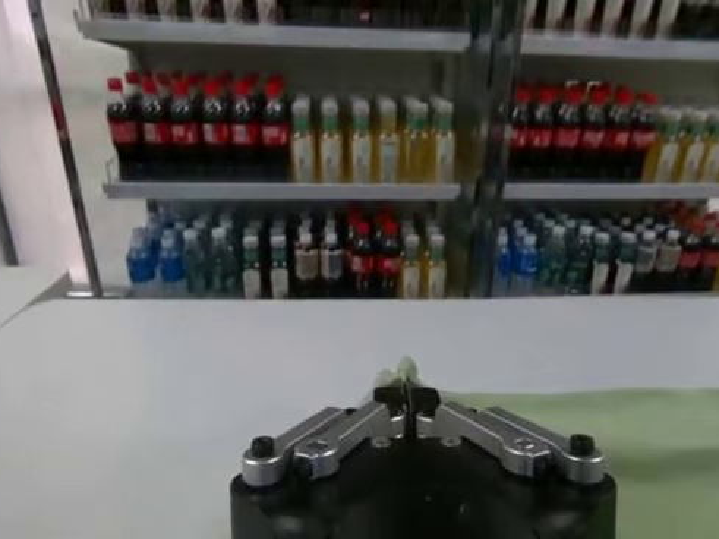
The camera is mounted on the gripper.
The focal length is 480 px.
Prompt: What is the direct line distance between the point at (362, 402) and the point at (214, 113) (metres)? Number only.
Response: 1.03

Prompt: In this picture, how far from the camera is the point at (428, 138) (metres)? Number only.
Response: 1.25

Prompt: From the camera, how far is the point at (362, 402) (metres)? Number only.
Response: 0.34

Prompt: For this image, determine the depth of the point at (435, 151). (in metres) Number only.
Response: 1.25

